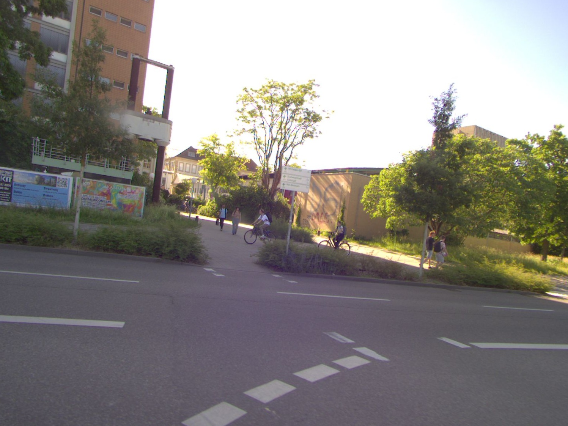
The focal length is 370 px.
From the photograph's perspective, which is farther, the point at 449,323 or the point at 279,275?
the point at 279,275

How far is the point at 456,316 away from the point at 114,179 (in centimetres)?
1846

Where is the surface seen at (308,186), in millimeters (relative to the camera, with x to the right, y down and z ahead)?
(828, -849, 12590)

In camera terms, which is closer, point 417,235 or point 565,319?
point 565,319

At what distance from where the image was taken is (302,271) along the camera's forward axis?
1202 cm

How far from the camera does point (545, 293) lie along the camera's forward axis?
625 inches

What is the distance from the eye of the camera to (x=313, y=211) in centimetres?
3687

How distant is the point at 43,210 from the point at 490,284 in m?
19.4

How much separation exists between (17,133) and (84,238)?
63.3ft

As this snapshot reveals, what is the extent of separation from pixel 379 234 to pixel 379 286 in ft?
77.4

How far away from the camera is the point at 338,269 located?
12.7 metres

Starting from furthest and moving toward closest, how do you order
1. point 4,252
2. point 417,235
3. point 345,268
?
point 417,235 → point 345,268 → point 4,252

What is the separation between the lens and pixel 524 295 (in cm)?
1503

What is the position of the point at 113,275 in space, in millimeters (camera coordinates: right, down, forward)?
(-3712, 1318, 8113)

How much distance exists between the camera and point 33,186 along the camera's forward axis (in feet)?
59.8

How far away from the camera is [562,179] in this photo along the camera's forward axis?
31481mm

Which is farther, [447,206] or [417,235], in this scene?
[417,235]

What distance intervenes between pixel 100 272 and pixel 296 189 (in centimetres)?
653

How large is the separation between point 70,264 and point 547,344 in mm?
10162

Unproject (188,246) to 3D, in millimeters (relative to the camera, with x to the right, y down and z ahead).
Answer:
(-2877, 975, 11269)

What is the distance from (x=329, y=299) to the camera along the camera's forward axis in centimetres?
846

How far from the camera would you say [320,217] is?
35.9 m

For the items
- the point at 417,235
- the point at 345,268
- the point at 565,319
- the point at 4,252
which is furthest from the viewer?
the point at 417,235
